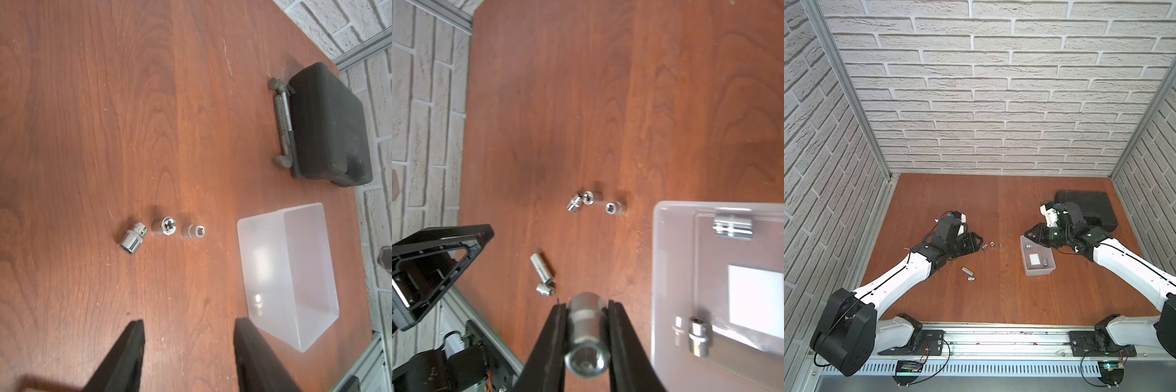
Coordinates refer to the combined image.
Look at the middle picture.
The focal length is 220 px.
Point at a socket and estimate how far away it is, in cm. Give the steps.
Location: (586, 334)
Edges: (567, 334), (606, 336)
Apparent span = √((606 - 567)² + (336 - 334)²) = 39 px
True span ≈ 1.4 cm
Distance = focal length × true span / apparent span = 220 × 1.4 / 39 = 7.9 cm
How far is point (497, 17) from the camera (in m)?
0.50
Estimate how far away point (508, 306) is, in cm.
42.0
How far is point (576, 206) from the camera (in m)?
0.30
